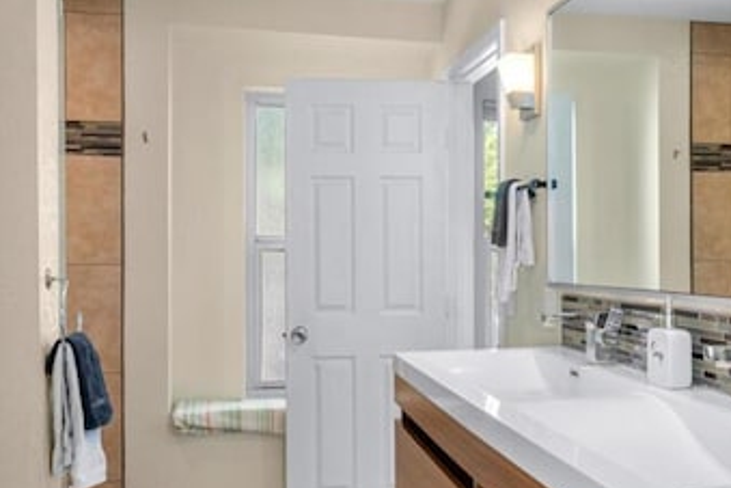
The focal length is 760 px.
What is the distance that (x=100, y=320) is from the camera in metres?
3.45

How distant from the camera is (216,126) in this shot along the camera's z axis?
12.2ft

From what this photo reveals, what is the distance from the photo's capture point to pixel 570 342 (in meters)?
2.36

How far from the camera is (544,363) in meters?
2.16

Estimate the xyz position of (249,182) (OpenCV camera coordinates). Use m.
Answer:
(-0.57, -0.31, 3.85)

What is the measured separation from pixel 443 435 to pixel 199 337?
2137 millimetres

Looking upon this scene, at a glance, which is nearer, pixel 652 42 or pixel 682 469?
pixel 682 469

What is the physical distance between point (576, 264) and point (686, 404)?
2.83 ft

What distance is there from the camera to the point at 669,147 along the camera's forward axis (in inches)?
71.0

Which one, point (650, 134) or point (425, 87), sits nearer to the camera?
point (650, 134)

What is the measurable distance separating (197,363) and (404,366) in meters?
1.77

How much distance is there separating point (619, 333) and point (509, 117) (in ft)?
3.62

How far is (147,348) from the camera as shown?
11.4 ft

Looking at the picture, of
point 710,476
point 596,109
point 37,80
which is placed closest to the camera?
point 710,476

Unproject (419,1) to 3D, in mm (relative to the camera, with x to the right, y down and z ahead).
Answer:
(273, -1196, 3747)

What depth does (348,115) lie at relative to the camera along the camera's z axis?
3.52 metres

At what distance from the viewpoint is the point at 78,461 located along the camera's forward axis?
1804 millimetres

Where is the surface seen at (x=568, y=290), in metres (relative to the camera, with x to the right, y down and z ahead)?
(0.65, 0.15, 2.37)

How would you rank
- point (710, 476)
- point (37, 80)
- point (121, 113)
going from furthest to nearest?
point (121, 113), point (37, 80), point (710, 476)

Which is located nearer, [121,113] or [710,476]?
[710,476]

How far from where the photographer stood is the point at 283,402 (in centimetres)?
362

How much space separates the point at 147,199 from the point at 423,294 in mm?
1317

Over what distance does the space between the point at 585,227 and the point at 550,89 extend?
49 cm
